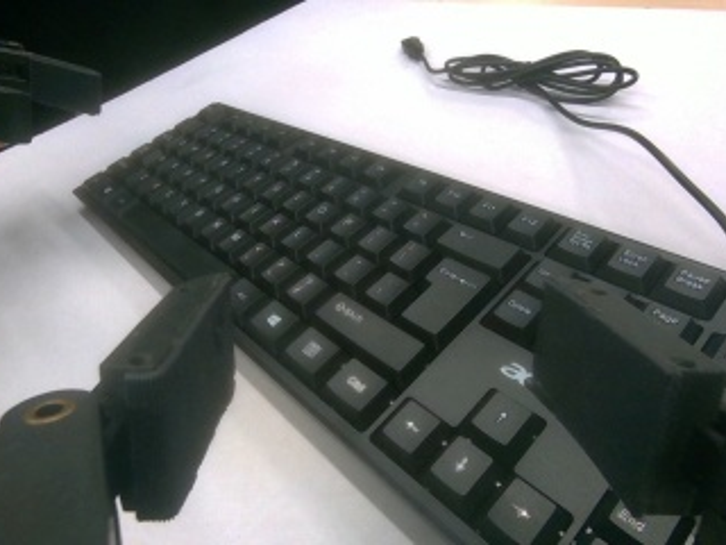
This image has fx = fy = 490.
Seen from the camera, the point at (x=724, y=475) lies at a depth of 6.3 centimetres.
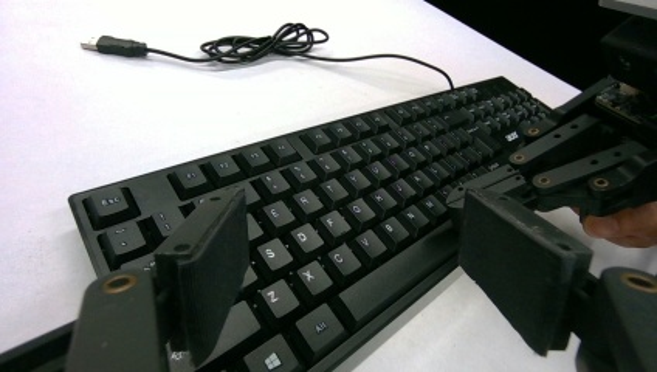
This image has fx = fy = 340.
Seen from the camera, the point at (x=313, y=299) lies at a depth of 15.0 centimetres.
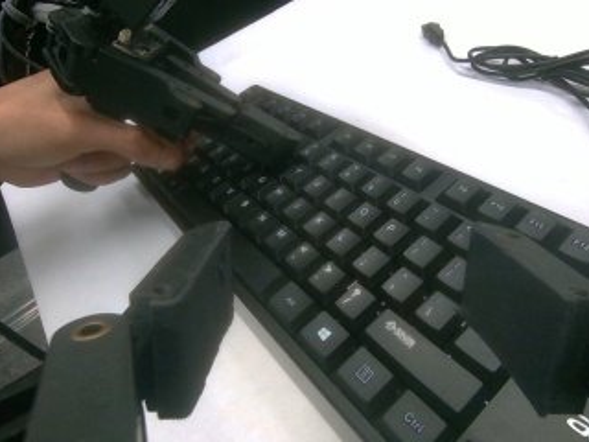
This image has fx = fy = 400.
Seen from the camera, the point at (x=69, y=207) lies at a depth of 32.8 centimetres.
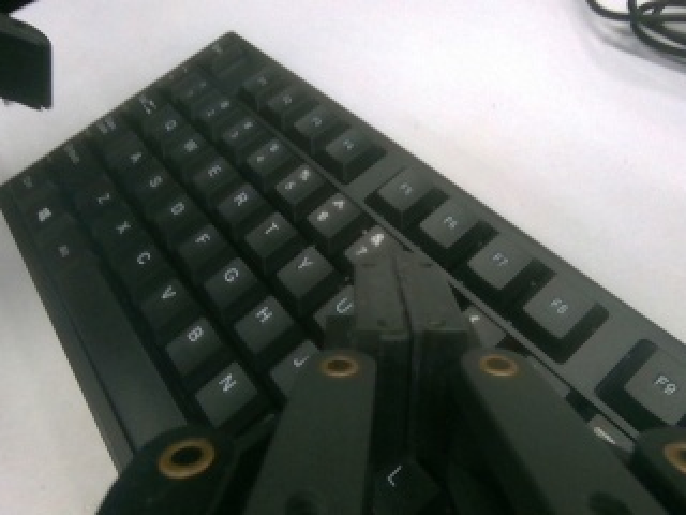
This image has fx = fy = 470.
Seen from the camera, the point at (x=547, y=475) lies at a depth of 4.8 centimetres.
